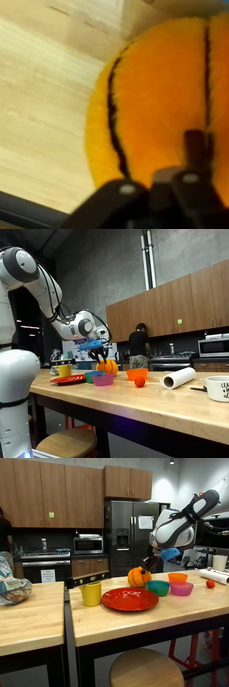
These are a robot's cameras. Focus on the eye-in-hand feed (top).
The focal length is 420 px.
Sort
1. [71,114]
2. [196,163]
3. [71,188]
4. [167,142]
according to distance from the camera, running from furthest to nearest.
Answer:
[71,188]
[71,114]
[167,142]
[196,163]

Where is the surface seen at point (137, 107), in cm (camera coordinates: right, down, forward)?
(0.9, -0.3, 17.2)

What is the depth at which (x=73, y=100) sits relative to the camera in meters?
0.298

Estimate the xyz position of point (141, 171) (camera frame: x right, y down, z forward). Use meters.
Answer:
(0.011, 0.022, 0.160)

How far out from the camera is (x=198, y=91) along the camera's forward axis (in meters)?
0.168

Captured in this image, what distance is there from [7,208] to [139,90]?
7.803ft

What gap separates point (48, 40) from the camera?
0.262 meters

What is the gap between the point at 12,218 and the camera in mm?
2430

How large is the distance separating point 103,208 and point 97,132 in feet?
0.226

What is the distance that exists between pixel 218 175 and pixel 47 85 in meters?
0.169

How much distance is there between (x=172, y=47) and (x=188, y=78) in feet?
0.064

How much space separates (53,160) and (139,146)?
0.664 ft

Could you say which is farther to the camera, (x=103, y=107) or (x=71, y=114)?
(x=71, y=114)

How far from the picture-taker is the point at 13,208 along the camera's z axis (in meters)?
2.422

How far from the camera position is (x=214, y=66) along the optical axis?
0.564 feet

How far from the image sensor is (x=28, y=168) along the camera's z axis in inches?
14.63

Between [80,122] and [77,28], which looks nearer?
[77,28]

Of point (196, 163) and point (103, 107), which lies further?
point (103, 107)

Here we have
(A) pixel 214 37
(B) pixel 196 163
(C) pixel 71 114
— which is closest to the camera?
(B) pixel 196 163

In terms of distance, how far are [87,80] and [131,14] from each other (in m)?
0.061

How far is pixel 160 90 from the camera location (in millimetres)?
173

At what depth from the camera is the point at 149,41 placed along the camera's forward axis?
19.3cm

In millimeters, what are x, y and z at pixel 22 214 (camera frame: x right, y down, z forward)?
(-504, 555, 2425)
